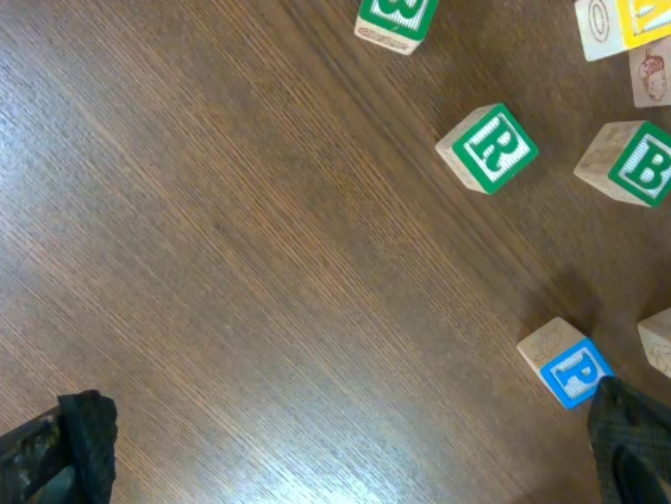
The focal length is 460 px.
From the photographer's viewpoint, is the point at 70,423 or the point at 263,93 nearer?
the point at 70,423

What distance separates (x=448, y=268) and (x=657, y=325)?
121 mm

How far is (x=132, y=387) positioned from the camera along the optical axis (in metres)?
0.265

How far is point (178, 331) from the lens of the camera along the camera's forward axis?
25.7 cm

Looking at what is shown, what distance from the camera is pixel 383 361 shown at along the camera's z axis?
0.859ft

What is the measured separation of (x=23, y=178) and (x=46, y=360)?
0.104m

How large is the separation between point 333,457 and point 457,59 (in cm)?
23.5

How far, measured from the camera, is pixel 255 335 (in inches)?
10.14

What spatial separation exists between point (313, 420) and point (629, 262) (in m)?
0.201

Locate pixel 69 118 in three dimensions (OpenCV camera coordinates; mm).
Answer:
(-135, -68, 230)

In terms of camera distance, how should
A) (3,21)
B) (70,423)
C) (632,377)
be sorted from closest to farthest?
(70,423) → (3,21) → (632,377)

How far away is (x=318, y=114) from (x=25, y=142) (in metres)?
0.151

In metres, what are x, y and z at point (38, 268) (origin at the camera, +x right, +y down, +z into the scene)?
(-0.163, 0.009, 0.248)

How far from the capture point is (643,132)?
0.667 feet

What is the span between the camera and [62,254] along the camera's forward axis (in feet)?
0.807

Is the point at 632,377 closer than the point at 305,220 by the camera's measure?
No

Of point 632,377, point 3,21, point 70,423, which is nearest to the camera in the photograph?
point 70,423

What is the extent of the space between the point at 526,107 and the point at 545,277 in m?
0.093

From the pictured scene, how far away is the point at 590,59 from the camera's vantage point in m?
0.222

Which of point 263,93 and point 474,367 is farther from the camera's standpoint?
point 474,367

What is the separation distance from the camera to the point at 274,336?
25.8cm

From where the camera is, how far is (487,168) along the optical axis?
8.14 inches

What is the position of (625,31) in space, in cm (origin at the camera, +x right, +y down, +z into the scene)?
(12.6, -9.5, 19.3)
